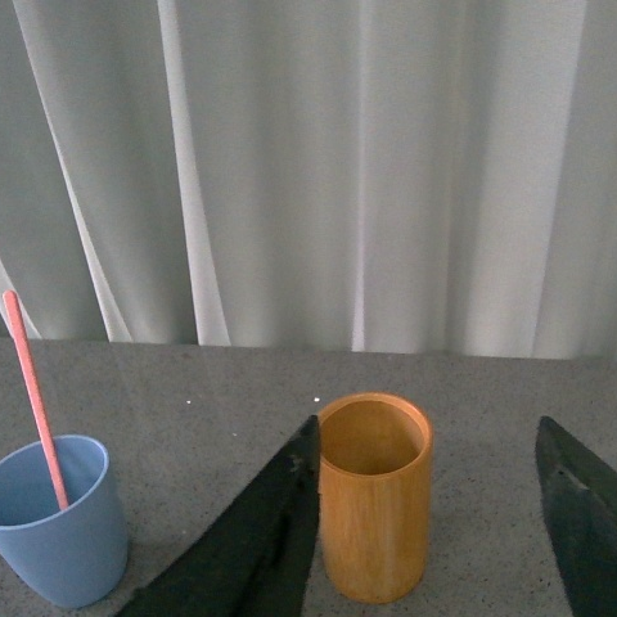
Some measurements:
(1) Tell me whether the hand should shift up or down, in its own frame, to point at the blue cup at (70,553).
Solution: down
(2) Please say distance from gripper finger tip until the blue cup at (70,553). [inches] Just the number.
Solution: 13.2
